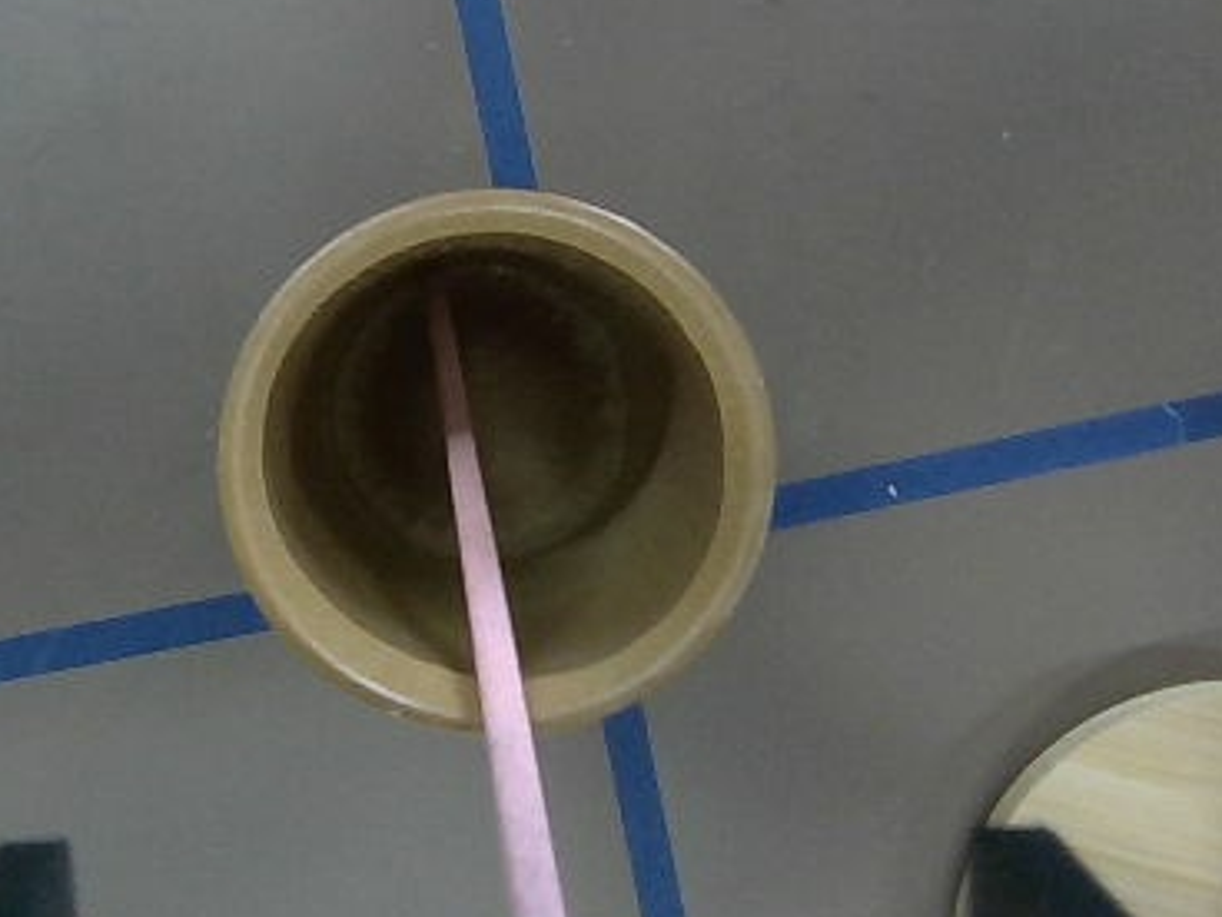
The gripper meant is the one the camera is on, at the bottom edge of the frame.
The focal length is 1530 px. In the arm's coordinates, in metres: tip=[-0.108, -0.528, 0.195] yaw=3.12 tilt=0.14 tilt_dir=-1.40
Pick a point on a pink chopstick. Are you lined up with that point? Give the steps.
Pink chopstick: pixel (499, 752)
Spot straight below the gripper: (500, 774)
Gap right in the picture ~ 0.000 m
Gap up in the picture ~ 0.001 m
Picture right, in the arm's axes = (cos(yaw), sin(yaw)) = (cos(3.12), sin(3.12)) = (-1.000, 0.022)
Picture up, in the arm's axes = (-sin(yaw), cos(yaw)) = (-0.022, -1.000)
Move = gap right * picture right + gap up * picture up = 0.000 * (-1.000, 0.022) + 0.001 * (-0.022, -1.000) = (0.000, -0.001) m
Goal = tip + move = (-0.108, -0.528) + (0.000, -0.001) = (-0.108, -0.529) m
Distance to move = sqrt(0.000**2 + (-0.001)**2) = 0.001 m
Lined up (within 0.02 m)? 0.001 < 0.02, so yes
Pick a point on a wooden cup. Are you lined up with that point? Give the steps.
Wooden cup: pixel (260, 486)
Spot straight below the gripper: (500, 774)
Gap right in the picture ~ -0.034 m
Gap up in the picture ~ 0.037 m
Picture right, in the arm's axes = (cos(yaw), sin(yaw)) = (cos(3.12), sin(3.12)) = (-1.000, 0.022)
Picture up, in the arm's axes = (-sin(yaw), cos(yaw)) = (-0.022, -1.000)
Move = gap right * picture right + gap up * picture up = -0.034 * (-1.000, 0.022) + 0.037 * (-0.022, -1.000) = (0.033, -0.038) m
Goal = tip + move = (-0.108, -0.528) + (0.033, -0.038) = (-0.075, -0.566) m
Distance to move = sqrt(0.033**2 + (-0.038)**2) = 0.050 m
Lined up (within 0.02 m)? 0.050 >= 0.02, so no
